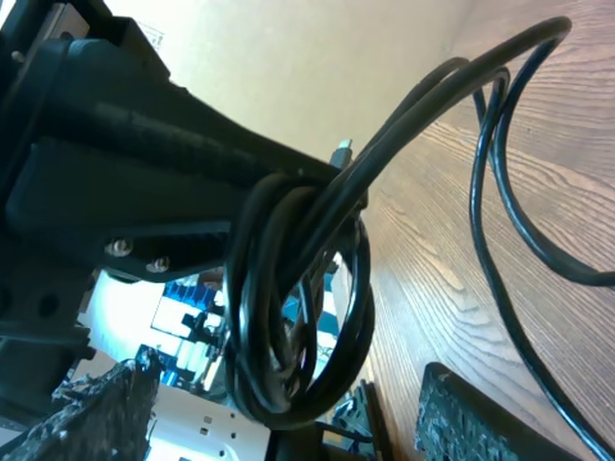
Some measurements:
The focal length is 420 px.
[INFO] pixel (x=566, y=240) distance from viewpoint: 0.374 meters
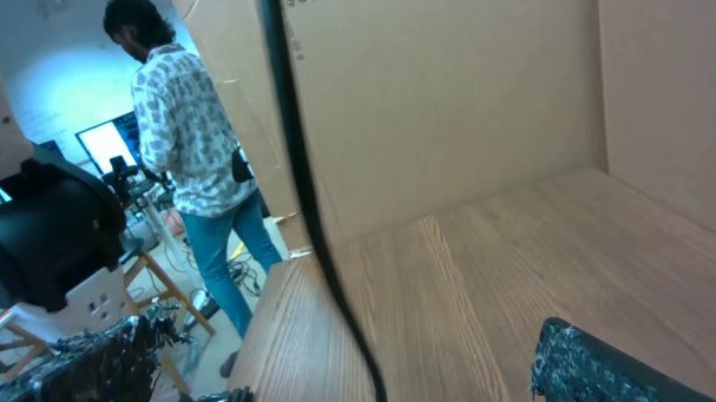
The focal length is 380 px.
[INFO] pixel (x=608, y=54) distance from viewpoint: 0.707 meters
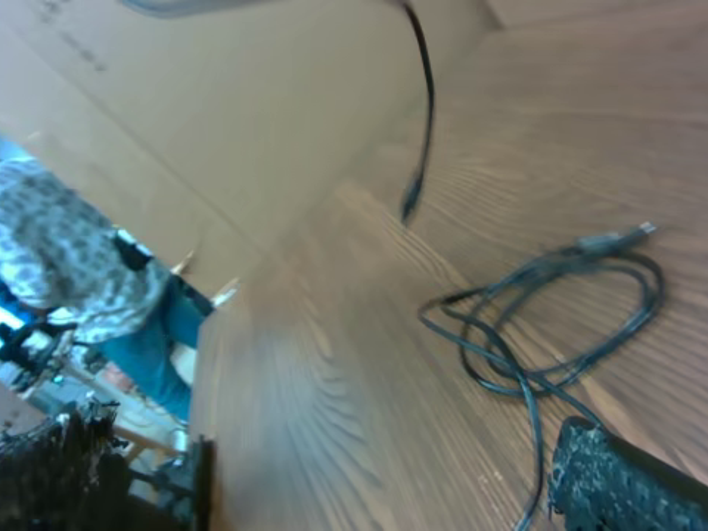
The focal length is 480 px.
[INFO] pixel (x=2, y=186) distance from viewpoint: 1.412 meters
